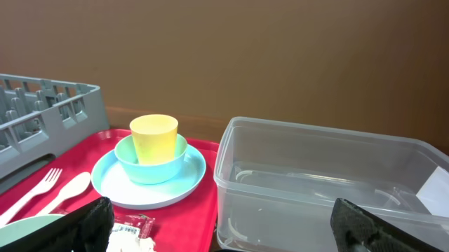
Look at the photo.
I need to center on the pale green bowl seen at (19, 228). Shift left or right?
1: right 2: left
2
Looking down the gripper's axis, how far ahead of the tips is the white fork?
1: 30 inches 2: 12 inches 3: 8 inches 4: 19 inches
3
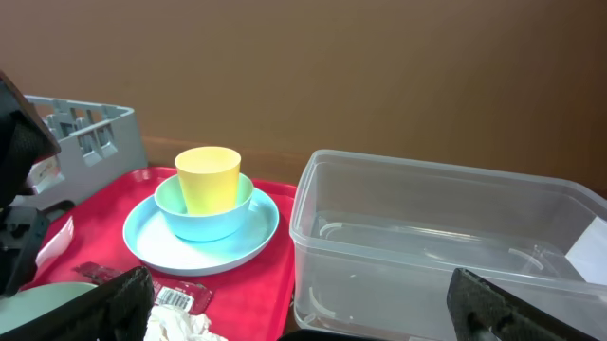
I need to center on the white napkin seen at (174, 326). Shift left or right?
1: left 2: right
1
Looking down the gripper's axis, how far ahead of the tips is the red wrapper?
1: 6 inches 2: 3 inches
1
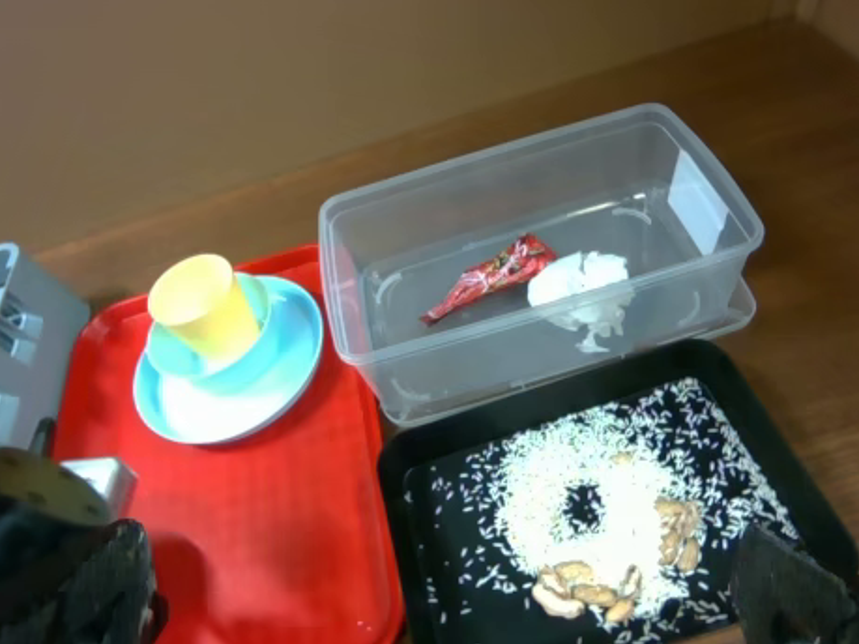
I need to center on the black tray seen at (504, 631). Shift left or right?
1: right 2: left
1
Looking down the gripper's axis, how far ahead of the tips is the black tray?
1: 8 inches 2: 18 inches 3: 12 inches
1
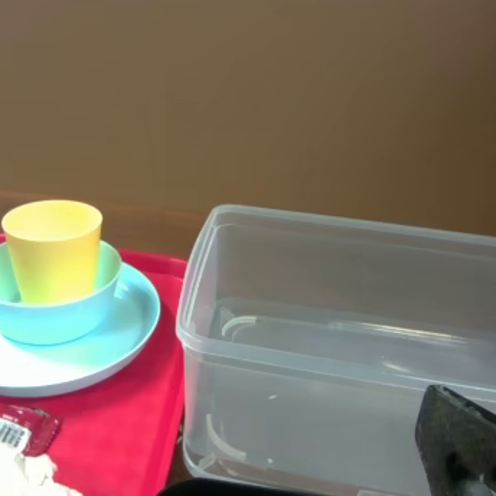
I need to center on the red wrapper. Shift left or right?
1: left 2: right
1
Looking down the gripper's axis, how far ahead of the tips is the red wrapper?
1: 12 inches 2: 6 inches
2
